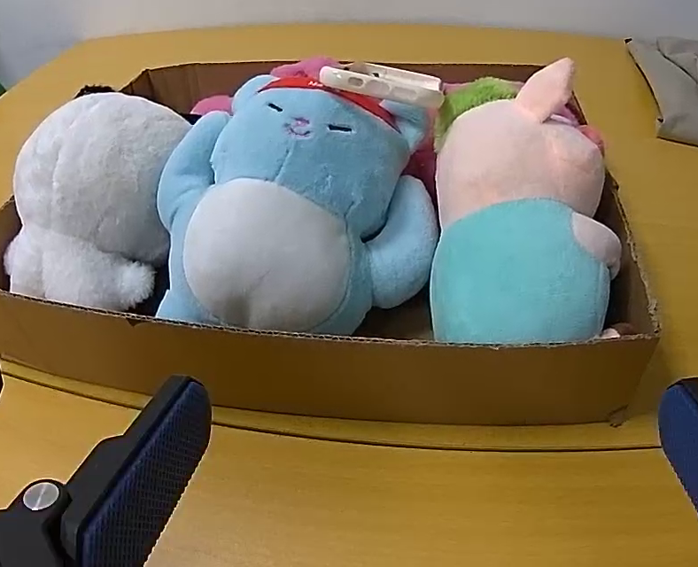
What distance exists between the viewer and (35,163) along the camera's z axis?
34.4 cm

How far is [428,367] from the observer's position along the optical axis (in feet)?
0.868

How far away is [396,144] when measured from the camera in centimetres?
33.1

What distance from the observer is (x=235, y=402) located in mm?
321

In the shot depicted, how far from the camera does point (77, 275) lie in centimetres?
33.6

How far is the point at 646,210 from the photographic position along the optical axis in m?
0.429

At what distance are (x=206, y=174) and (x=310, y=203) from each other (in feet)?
0.256

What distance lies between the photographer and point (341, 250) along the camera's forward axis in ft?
0.993

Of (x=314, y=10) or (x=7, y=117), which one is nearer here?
(x=7, y=117)

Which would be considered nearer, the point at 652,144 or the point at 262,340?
the point at 262,340

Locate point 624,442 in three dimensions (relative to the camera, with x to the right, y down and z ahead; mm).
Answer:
(153, 95, 275)

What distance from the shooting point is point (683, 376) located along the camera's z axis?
300mm

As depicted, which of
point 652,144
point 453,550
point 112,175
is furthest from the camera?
point 652,144

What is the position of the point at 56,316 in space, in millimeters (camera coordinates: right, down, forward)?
(-177, 24, 297)

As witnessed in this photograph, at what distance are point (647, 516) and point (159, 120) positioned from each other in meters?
0.390

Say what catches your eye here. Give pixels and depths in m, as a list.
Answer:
- shallow brown cardboard box (299, 365): 0.280 m

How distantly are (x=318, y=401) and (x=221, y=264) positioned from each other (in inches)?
3.62

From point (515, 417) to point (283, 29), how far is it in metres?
0.801
